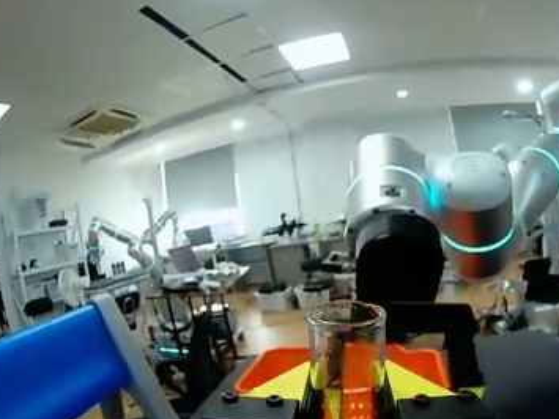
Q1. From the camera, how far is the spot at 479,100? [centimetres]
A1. 431.6

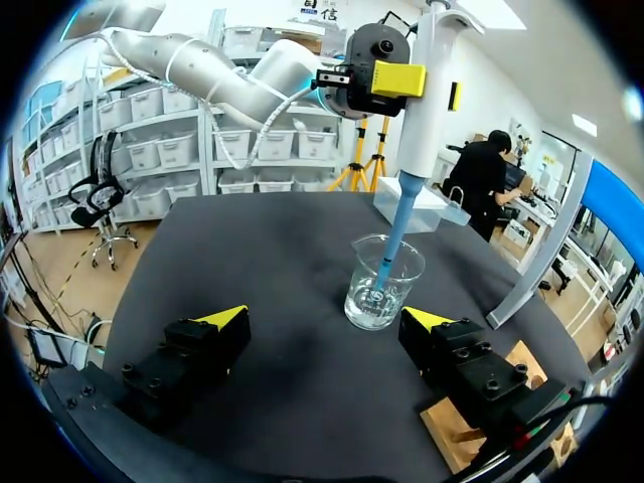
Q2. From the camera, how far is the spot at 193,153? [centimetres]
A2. 133.2

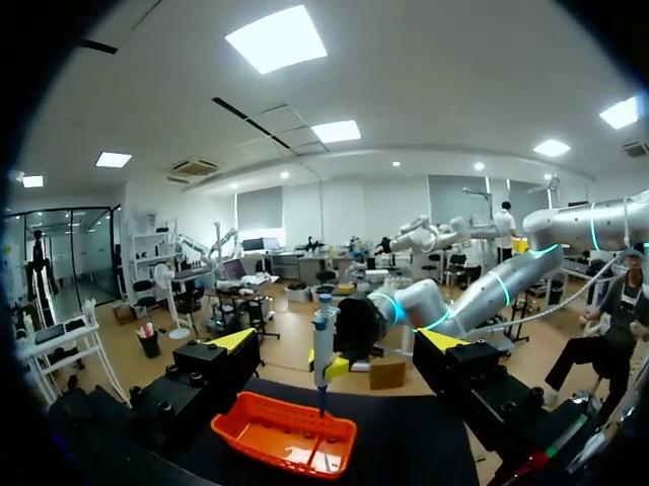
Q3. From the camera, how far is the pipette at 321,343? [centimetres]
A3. 27.3

